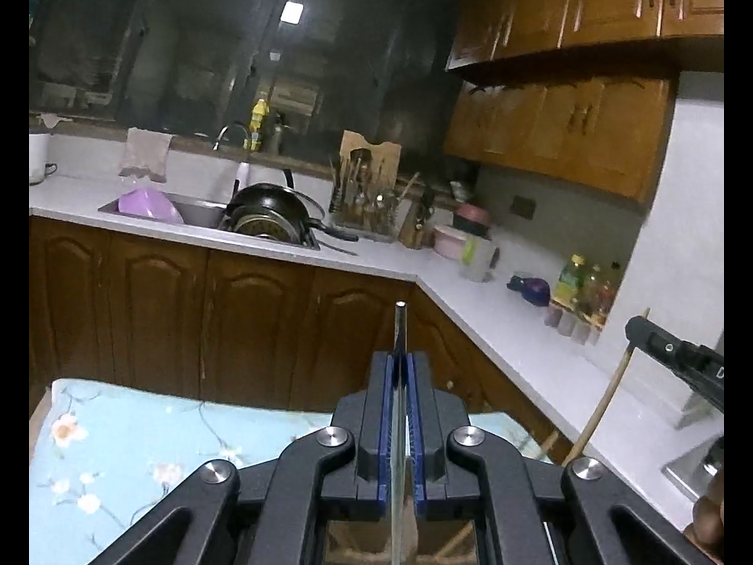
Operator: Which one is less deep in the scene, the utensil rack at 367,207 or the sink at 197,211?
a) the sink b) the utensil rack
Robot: a) the sink
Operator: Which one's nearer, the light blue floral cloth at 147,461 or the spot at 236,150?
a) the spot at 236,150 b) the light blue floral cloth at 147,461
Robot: b) the light blue floral cloth at 147,461
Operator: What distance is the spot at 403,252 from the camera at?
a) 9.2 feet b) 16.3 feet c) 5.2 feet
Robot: c) 5.2 feet
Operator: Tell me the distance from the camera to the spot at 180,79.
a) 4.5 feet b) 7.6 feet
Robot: a) 4.5 feet
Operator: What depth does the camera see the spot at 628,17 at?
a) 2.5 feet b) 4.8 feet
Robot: a) 2.5 feet
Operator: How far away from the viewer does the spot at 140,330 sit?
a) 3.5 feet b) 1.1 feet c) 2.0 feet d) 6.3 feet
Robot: a) 3.5 feet
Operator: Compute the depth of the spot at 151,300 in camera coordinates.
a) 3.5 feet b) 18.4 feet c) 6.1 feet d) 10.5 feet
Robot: a) 3.5 feet
